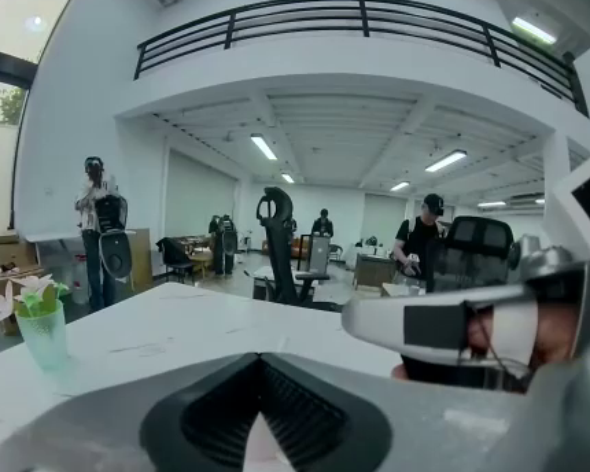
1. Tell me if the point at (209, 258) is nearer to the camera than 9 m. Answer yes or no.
yes
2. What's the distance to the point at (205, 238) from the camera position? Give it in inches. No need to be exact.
I'd say 166 in.
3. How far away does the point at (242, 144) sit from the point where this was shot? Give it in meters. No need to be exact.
Roughly 4.06 m from the viewpoint.
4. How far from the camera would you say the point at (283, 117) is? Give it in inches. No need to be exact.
I'd estimate 114 in.
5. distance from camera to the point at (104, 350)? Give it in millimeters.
Its depth is about 246 mm.
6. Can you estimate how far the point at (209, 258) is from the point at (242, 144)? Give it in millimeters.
Close to 2458 mm.
